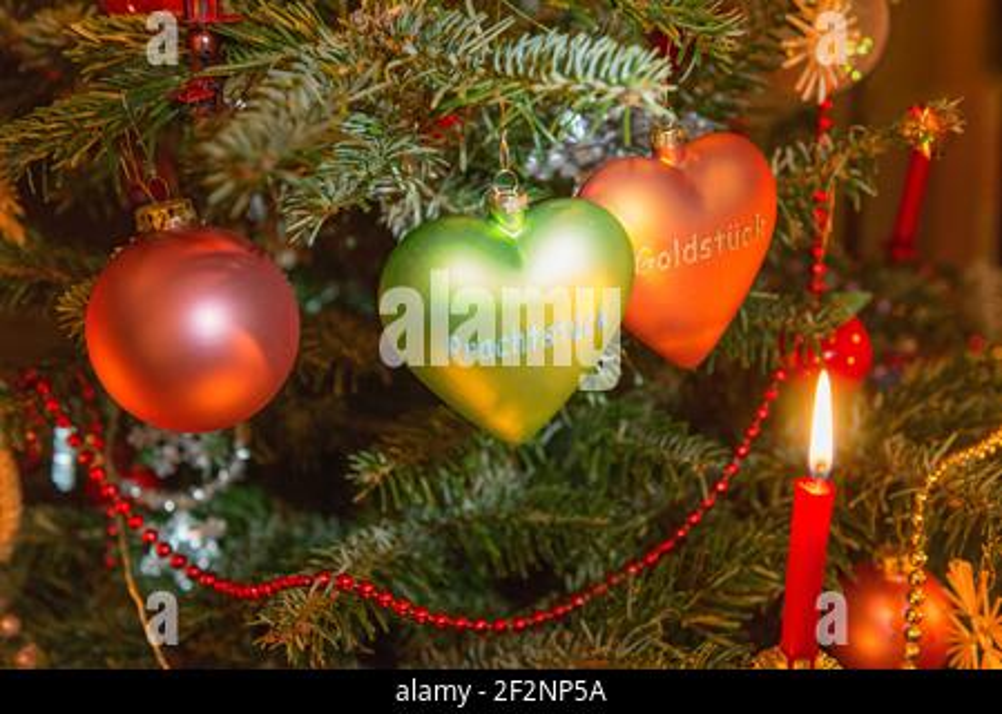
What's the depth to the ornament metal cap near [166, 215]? Around 21.1 inches
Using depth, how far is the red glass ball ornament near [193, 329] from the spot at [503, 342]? Around 3.6 inches
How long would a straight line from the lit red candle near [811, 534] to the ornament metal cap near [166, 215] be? Around 8.3 inches
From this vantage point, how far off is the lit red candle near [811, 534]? Around 21.2 inches
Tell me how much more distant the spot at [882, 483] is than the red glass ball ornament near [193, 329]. Around 5.0 inches
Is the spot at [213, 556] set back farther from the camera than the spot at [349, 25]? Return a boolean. True
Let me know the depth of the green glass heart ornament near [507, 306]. Around 21.2 inches
